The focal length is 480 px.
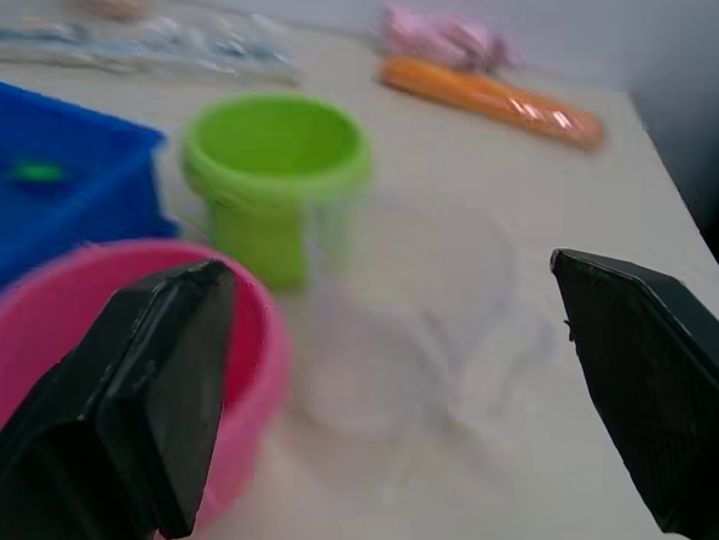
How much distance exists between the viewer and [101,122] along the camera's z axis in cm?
29.4

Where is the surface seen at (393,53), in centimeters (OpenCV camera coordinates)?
(4.5, -28.3, 61.4)

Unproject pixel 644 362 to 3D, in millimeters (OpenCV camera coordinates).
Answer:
(42, 14, 69)

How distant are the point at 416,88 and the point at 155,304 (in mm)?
531

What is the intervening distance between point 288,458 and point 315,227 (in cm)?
12.3

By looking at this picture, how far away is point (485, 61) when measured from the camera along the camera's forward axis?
0.603m

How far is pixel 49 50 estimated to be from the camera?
48.7cm

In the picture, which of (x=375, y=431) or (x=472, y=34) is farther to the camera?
(x=472, y=34)

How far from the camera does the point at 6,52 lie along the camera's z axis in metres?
0.478

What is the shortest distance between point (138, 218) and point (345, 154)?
132 mm

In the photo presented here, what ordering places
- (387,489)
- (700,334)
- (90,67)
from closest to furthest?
1. (700,334)
2. (387,489)
3. (90,67)

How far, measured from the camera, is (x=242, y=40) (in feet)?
1.897

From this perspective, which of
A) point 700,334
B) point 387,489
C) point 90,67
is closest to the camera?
point 700,334

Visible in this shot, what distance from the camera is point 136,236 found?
295 mm

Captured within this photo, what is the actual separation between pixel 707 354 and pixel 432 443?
7.96 inches

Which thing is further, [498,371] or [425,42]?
[425,42]

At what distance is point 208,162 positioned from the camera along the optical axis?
25.1 centimetres

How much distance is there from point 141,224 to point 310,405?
0.503 feet

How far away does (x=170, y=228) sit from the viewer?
322 millimetres

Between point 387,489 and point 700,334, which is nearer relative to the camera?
point 700,334

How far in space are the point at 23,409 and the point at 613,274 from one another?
8.6 cm

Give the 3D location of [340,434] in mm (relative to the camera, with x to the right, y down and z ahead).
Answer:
(-9, 83, 242)

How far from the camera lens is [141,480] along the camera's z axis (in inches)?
2.45
